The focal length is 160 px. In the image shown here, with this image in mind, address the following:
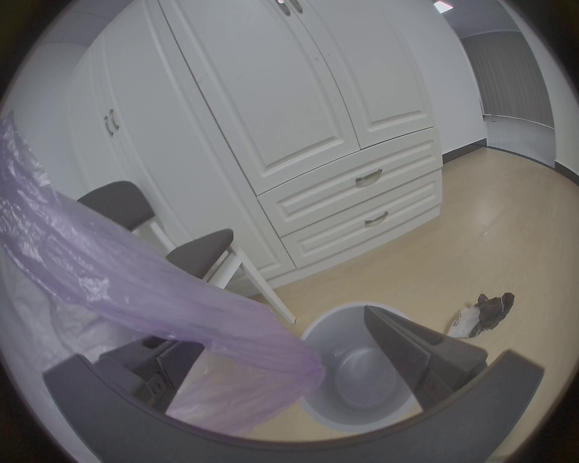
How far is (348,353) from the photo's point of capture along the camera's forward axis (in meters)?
0.35

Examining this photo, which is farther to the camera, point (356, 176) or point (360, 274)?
point (360, 274)

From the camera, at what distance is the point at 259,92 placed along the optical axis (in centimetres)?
37.5

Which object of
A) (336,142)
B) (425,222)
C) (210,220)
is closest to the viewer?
(336,142)

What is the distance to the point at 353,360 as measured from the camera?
349 millimetres

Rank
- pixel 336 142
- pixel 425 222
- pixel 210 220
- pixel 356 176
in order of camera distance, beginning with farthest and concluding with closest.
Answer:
pixel 425 222 → pixel 210 220 → pixel 356 176 → pixel 336 142

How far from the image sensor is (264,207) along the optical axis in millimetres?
551

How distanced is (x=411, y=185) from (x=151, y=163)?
102.9 centimetres

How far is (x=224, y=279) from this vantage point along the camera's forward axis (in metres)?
0.34

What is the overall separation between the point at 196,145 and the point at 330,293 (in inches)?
29.03

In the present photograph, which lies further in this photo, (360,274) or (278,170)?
(360,274)

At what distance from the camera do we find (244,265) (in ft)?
1.35

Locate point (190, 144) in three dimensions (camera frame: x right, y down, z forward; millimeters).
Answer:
(-333, -293, 428)

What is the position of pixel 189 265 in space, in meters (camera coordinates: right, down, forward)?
(-0.201, 0.067, 0.278)

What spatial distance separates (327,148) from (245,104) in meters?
0.30

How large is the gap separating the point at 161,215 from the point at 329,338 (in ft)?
2.39

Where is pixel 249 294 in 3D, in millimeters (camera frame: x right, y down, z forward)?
(-210, 329, 775)

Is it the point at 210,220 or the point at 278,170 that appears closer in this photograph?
the point at 278,170

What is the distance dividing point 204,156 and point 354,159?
507 mm

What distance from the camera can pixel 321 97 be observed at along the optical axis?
1.284ft

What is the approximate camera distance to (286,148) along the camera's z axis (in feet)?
1.53

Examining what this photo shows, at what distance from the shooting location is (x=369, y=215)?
0.59m

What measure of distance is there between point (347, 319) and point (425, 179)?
0.66 m
